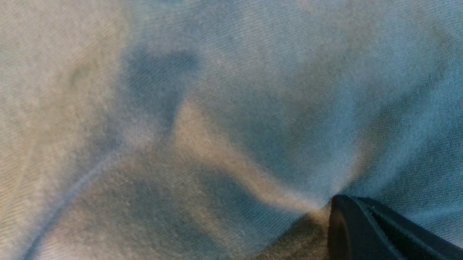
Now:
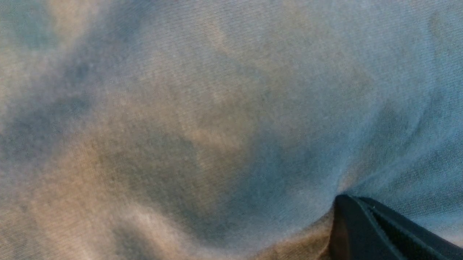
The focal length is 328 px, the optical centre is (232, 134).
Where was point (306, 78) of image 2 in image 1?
[388, 38]
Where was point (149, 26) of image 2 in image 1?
out of view
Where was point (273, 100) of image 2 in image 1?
[358, 60]
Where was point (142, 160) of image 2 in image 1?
[239, 115]
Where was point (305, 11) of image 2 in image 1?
out of view
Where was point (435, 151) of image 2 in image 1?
out of view
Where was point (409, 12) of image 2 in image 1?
out of view
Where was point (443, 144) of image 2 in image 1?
out of view
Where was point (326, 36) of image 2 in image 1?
out of view
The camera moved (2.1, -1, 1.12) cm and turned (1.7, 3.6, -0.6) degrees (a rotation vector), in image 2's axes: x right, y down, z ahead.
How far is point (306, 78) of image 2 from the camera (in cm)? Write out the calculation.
In image 1: (388, 38)
Lens distortion: small
With the camera's turn undone = (388, 38) rotated by (-1.7, -3.6, 0.6) degrees = (363, 52)
Parallax in x = 363 - 306 = 57 px
Pixels from centre = 363 - 232 = 131 px
Depth = (focal length × move right - pixels from centre × move ahead) / parallax = (328 × 2.1 - 131 × 1.12) / 57 = (688.8 - 146.72) / 57 = 542.08 / 57 = 9.5 cm
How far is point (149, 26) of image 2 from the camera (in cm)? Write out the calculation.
In image 1: out of view, so can't triangulate
Depth ≈ 8.8 cm
